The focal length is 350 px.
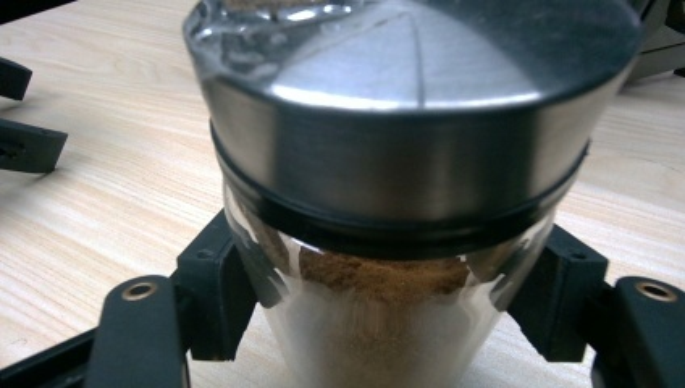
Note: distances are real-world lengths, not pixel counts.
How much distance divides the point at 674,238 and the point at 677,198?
0.032m

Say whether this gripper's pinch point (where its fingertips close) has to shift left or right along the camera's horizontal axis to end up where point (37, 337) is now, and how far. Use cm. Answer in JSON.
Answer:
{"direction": "left", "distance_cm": 12.3}

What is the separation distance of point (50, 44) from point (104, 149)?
0.226 metres

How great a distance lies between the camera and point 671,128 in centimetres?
22.1

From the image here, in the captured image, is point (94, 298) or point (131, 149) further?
point (131, 149)

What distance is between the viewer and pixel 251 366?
107 millimetres

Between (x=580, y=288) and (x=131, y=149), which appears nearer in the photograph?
(x=580, y=288)

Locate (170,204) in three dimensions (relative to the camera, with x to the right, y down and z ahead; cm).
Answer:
(-8.8, 0.6, 18.1)

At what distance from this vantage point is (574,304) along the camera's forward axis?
7.1 cm

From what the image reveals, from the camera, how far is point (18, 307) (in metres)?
0.141

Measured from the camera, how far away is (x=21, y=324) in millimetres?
136

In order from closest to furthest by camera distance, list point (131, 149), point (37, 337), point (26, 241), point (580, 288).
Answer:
point (580, 288), point (37, 337), point (26, 241), point (131, 149)

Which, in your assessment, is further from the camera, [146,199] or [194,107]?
[194,107]

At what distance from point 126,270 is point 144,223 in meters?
0.028

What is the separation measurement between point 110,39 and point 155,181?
0.845 ft

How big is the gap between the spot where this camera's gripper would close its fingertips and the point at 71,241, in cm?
14.8

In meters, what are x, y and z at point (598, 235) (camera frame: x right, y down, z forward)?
(0.121, 0.020, 0.165)

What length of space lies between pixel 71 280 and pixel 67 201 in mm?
57

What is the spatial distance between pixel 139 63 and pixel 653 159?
38.9 cm

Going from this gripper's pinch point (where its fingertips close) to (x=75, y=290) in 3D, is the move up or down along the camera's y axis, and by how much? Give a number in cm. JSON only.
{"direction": "down", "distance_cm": 3.4}

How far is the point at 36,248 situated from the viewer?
0.536 ft

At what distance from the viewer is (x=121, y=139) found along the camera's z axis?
0.743 feet

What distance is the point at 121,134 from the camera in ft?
0.757

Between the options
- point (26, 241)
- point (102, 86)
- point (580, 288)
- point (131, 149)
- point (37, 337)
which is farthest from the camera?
point (102, 86)

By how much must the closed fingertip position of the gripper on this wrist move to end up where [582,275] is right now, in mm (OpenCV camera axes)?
(39, 10, -43)

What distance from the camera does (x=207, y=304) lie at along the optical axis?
69 millimetres

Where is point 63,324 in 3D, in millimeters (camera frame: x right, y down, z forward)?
(-108, 51, 135)
